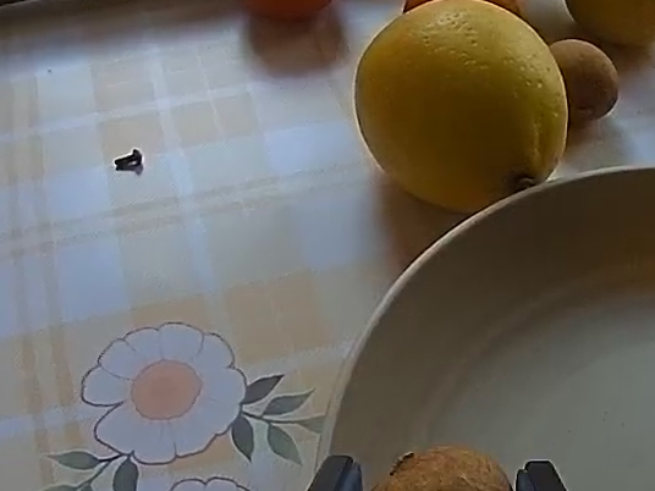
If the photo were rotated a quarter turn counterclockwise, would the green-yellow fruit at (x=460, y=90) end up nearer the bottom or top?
top
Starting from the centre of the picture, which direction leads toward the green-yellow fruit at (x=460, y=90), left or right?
right
